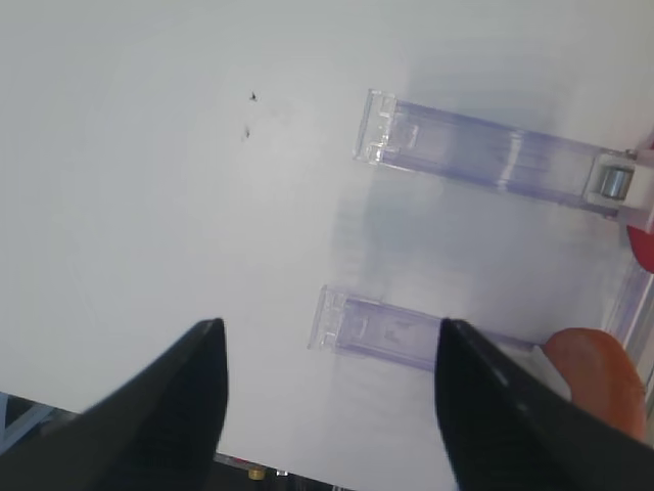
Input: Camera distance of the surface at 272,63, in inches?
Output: 10.8 inches
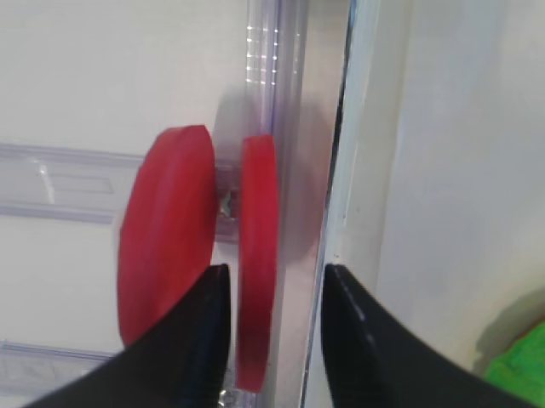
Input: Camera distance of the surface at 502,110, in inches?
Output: 6.3 inches
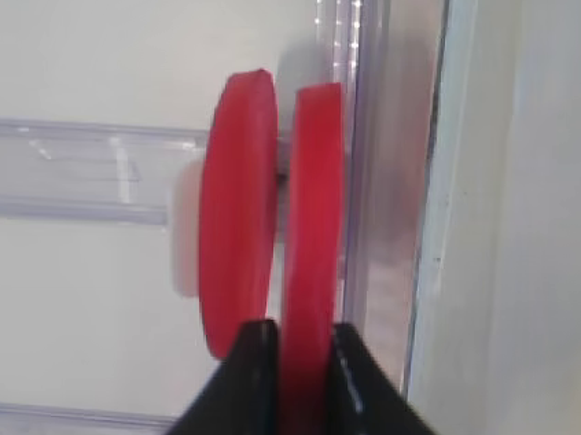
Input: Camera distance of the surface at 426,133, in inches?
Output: 8.5 inches
